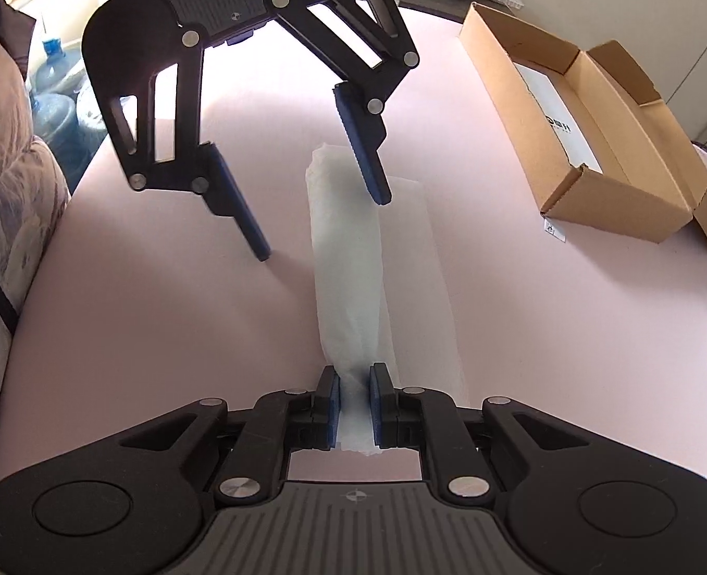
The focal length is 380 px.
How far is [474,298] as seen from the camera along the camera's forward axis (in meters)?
0.21

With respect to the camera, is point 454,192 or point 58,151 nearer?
point 454,192

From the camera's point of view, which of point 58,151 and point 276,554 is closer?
point 276,554

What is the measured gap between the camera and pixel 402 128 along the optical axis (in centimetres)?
26.3

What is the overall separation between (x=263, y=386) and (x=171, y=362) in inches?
1.70

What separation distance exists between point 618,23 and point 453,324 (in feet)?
5.74

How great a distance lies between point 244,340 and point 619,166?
397 mm

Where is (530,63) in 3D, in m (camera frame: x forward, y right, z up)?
(0.388, 0.221, 0.277)

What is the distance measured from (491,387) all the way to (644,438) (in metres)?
0.13

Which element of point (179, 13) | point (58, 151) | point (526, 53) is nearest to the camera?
point (179, 13)

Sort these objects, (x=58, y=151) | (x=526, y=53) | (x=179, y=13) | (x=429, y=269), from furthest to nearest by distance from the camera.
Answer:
(x=58, y=151)
(x=526, y=53)
(x=429, y=269)
(x=179, y=13)

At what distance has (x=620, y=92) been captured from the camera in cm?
33.6

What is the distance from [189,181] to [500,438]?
0.15m

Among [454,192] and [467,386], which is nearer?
[467,386]

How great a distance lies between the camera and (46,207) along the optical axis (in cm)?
16.3

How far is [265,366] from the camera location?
0.17m

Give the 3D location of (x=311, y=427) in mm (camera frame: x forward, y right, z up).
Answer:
(97, -11, -37)

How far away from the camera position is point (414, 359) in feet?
0.60

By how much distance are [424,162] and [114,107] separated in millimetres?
193

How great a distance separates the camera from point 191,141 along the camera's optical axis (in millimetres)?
138

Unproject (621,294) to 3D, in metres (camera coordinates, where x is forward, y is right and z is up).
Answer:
(0.238, 0.198, -0.006)

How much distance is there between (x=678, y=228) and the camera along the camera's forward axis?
0.26 meters

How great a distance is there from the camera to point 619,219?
0.828 ft
